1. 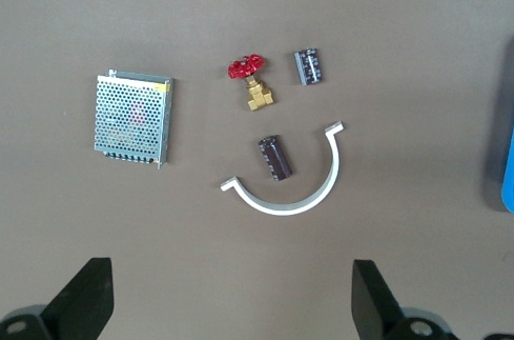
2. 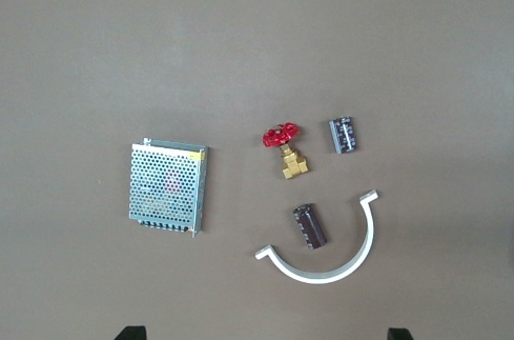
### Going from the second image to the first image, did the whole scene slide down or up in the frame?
up

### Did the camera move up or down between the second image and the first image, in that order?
down

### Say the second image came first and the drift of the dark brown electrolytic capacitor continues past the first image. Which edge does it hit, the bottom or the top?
the top

